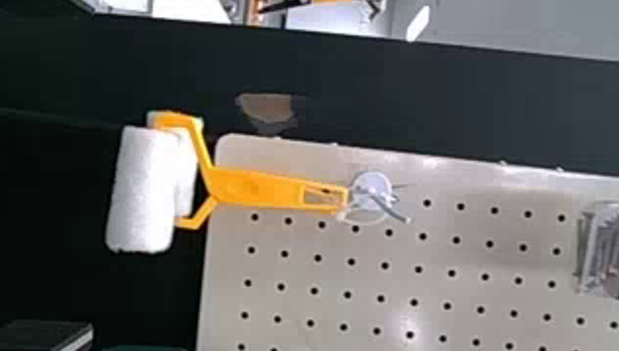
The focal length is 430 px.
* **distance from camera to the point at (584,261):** 28 cm.
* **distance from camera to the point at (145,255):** 40 cm.
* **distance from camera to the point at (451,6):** 311 cm.
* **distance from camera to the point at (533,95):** 41 cm.
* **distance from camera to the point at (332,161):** 36 cm.
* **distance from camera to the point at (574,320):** 37 cm.
